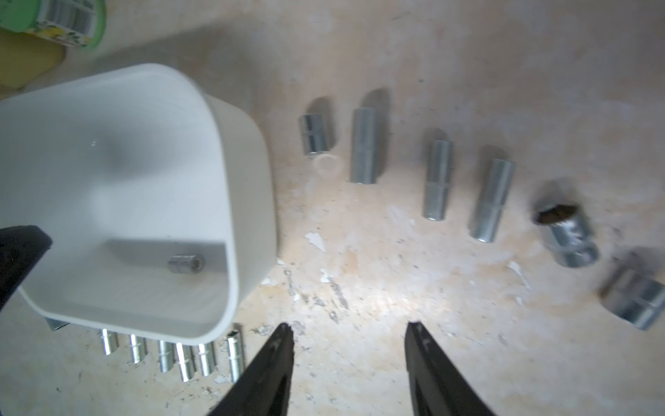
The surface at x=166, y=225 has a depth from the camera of 9.1 inches.
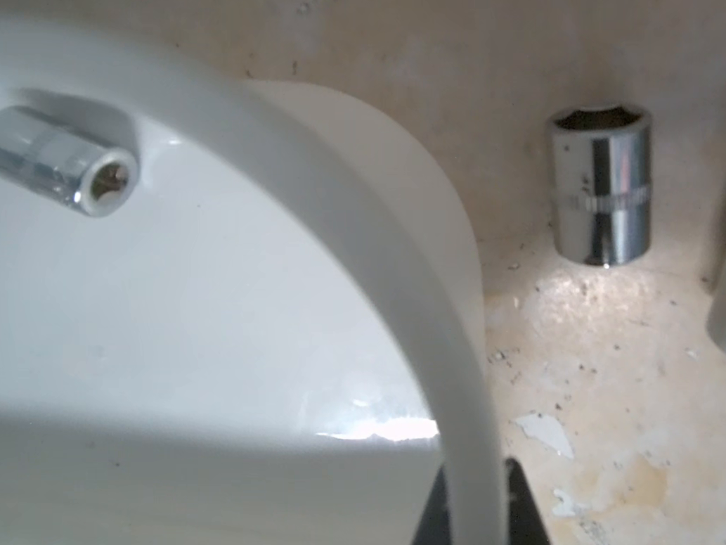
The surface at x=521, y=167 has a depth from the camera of 3.9 inches.
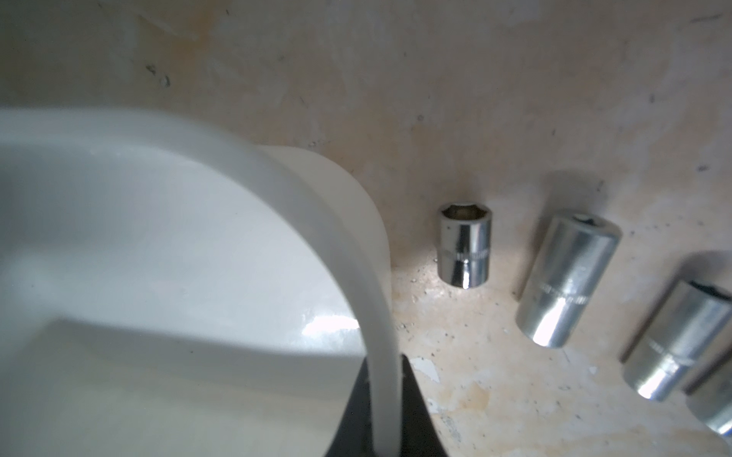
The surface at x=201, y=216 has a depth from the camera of 4.7 inches.
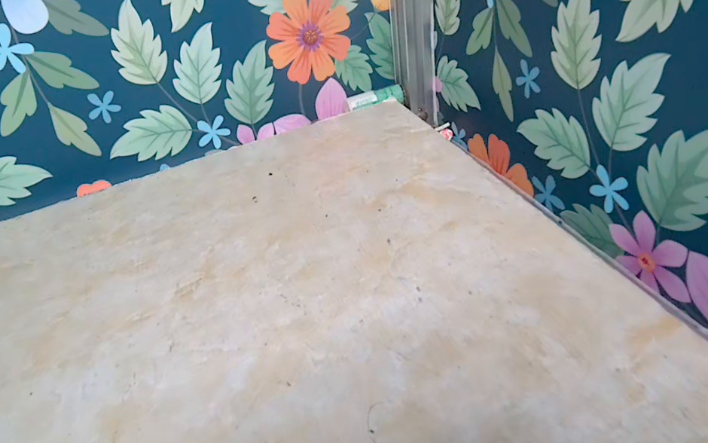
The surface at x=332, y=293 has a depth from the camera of 12.7 inches.
